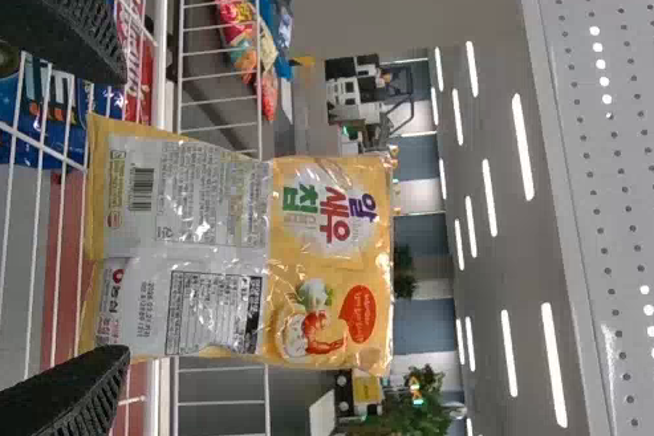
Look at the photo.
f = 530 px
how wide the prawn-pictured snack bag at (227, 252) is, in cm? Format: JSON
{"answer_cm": 14.1}
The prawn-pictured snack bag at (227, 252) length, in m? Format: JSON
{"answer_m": 0.227}
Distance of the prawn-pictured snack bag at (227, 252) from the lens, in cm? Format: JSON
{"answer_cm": 36.6}
